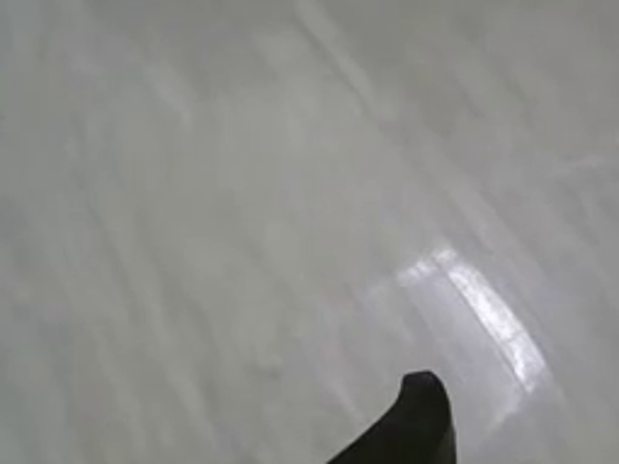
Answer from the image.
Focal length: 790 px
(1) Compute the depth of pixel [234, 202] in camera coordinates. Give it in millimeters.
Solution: Depth: 185 mm.
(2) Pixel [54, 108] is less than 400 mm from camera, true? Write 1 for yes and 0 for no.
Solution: 1
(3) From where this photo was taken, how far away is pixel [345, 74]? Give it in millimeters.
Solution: Around 194 mm.
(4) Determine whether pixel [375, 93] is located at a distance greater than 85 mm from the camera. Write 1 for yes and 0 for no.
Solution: 1
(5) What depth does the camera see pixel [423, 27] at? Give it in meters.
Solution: 0.197 m.
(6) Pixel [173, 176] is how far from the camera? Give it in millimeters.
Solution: Roughly 189 mm.
